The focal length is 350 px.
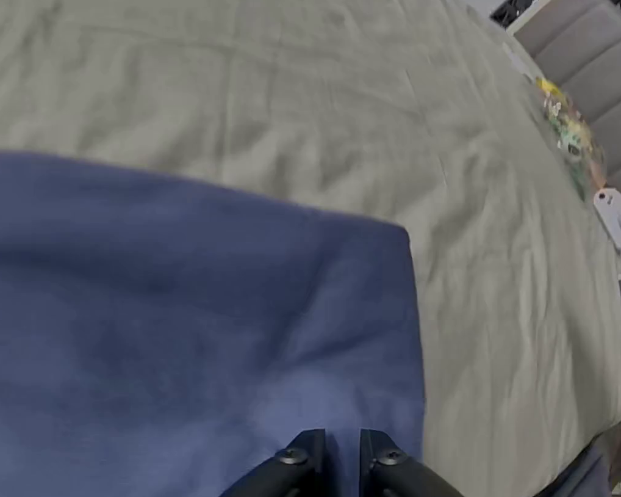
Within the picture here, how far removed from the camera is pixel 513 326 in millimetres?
259

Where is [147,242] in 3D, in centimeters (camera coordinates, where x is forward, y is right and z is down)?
(15.0, -7.5, -0.4)

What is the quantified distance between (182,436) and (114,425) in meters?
0.029

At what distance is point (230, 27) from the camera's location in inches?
10.69

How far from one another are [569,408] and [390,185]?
0.914ft

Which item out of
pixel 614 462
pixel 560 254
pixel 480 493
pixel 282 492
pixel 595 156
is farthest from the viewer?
pixel 614 462

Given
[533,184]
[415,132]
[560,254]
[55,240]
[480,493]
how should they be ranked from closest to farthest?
[55,240]
[480,493]
[415,132]
[560,254]
[533,184]

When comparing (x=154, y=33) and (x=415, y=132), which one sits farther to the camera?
(x=415, y=132)

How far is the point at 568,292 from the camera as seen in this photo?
33.6 cm

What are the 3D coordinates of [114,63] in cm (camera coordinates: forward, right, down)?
(20.3, -14.0, -13.3)

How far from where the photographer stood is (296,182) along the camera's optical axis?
0.223 metres

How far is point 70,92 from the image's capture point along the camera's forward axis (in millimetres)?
179

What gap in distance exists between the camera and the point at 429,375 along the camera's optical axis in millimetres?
200

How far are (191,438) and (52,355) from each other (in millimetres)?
68

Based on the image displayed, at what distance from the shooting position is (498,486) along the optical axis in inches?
7.13

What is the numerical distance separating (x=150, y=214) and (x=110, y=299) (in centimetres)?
4.5

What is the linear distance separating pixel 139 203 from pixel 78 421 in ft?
0.335

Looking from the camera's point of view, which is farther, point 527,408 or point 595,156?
point 595,156

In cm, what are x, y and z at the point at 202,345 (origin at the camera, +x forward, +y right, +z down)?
(14.7, -4.9, 4.2)

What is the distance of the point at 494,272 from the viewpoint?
27.8 cm

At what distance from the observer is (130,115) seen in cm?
19.1

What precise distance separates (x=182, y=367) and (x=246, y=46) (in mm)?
259
